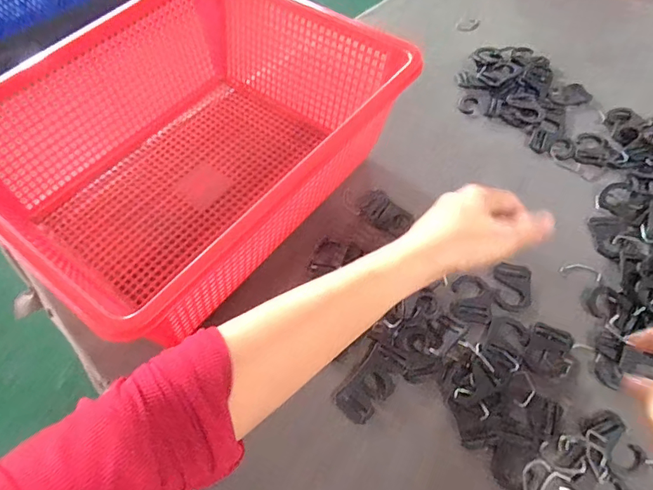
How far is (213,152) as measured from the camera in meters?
0.541

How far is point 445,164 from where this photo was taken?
0.541m

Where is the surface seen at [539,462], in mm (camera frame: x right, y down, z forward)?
(170, 175, 355)

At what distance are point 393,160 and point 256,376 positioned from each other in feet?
1.154

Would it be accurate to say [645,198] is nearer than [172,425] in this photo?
No

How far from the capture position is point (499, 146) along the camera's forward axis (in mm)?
562

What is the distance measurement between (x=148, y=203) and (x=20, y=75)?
173 millimetres

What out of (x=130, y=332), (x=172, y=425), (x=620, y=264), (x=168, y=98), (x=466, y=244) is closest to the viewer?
(x=172, y=425)

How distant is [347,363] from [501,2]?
0.658 meters

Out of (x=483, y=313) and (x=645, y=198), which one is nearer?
(x=483, y=313)

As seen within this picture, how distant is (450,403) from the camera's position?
1.228ft

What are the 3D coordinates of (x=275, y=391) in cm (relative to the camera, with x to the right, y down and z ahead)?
(-3.4, 9.6, 27.6)

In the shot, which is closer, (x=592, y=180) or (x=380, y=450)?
(x=380, y=450)

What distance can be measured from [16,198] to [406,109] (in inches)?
18.96

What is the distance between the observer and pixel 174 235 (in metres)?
0.469

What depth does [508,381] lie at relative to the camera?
15.21 inches

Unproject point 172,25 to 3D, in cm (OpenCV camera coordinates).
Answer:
(-19.0, -26.7, 53.7)

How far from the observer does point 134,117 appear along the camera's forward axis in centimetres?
54.5

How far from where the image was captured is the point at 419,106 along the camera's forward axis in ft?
1.967

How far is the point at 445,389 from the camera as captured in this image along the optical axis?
15.00 inches

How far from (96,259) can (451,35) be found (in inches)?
23.32

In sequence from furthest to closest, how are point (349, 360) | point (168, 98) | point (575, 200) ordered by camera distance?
point (168, 98) > point (575, 200) > point (349, 360)

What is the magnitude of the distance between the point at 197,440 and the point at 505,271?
0.345 meters
